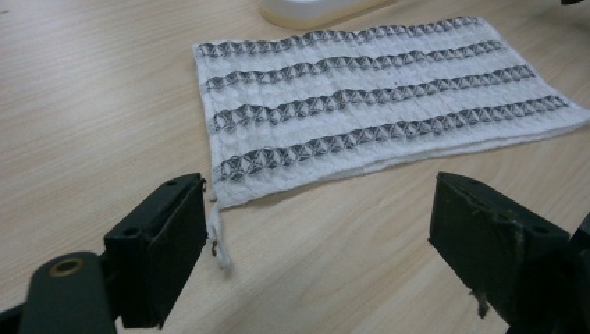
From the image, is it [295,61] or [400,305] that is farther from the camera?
[295,61]

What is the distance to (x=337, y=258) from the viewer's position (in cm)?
14.6

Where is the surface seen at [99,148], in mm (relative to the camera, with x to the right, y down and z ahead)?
(-111, -11, 171)

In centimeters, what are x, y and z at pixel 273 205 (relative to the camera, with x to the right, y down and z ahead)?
(-1.1, 2.0, 16.0)

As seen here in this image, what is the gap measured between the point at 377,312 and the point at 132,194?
132 millimetres

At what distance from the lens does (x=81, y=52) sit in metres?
0.22

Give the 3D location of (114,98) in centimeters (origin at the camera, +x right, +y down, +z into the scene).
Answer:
(-11.8, -4.5, 19.6)

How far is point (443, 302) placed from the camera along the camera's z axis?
0.452ft

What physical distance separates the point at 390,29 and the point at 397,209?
17.6 centimetres

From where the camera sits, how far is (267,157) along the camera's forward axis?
0.569 feet

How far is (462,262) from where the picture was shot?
78 millimetres

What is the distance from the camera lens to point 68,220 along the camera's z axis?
143mm

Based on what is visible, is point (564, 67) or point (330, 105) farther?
point (564, 67)

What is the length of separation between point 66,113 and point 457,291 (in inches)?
9.43

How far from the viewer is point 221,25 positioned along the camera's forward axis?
26.3cm

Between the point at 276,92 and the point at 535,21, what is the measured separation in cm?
31.4

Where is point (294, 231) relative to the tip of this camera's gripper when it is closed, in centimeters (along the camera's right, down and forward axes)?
(-1.0, 2.5, 3.8)

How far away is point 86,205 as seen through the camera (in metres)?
0.15

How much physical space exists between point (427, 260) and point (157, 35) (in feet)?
0.83

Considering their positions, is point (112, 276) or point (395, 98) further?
point (395, 98)

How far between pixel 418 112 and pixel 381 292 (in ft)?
0.41

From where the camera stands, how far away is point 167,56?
22.9cm

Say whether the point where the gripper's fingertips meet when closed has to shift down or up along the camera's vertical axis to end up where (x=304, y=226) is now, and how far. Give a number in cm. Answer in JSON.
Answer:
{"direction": "down", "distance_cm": 2.3}

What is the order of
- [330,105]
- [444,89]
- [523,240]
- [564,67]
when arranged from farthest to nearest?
[564,67] → [444,89] → [330,105] → [523,240]

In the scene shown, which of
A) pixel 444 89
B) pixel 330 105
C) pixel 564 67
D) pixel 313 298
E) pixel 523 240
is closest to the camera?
pixel 523 240

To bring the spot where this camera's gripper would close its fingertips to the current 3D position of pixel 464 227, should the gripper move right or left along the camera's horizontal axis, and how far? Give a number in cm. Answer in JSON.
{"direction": "right", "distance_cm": 3.4}

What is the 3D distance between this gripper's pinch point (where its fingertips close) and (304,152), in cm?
6.8
